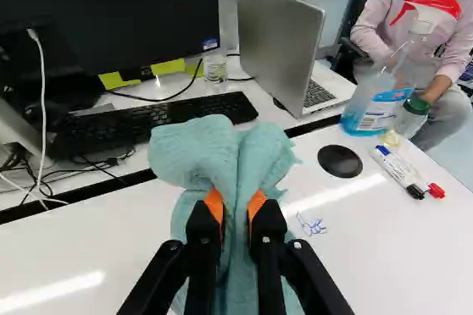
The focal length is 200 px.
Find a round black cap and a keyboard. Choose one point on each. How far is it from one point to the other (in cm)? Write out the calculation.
Round black cap: pixel (340, 162), depth ≈ 42.2 cm
Keyboard: pixel (139, 123), depth ≈ 45.1 cm
Offset across the image ≈ 44.1 cm
Depth offset = 45.1 - 42.2 = 2.9 cm
Distance = √(offset across the image² + depth offset²) = √(44.1² + 2.9²) = 44.2 cm
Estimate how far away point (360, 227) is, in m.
0.34
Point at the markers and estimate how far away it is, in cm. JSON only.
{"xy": [402, 171], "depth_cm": 38.6}
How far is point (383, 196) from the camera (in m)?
0.37
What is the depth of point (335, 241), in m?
0.32
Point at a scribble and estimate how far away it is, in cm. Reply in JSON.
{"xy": [313, 227], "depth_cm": 33.7}
